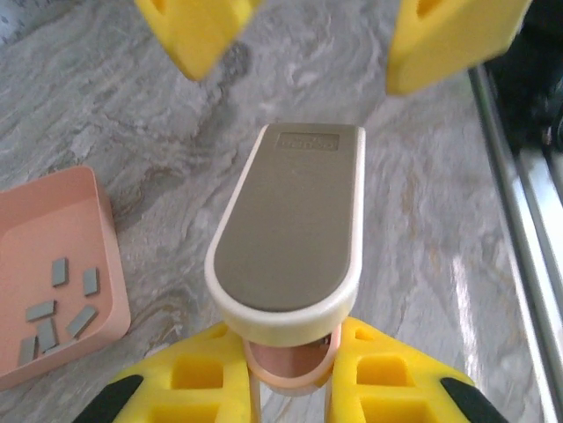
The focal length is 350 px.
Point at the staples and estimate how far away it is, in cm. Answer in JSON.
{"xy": [60, 271], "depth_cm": 32.5}
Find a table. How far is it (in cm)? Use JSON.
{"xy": [422, 264], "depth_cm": 30.3}
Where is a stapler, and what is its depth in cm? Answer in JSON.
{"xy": [290, 229], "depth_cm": 6.3}
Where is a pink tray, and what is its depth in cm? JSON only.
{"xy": [110, 264], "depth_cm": 28.6}
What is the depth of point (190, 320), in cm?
29.6
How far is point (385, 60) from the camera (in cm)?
45.8
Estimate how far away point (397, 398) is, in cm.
5.6
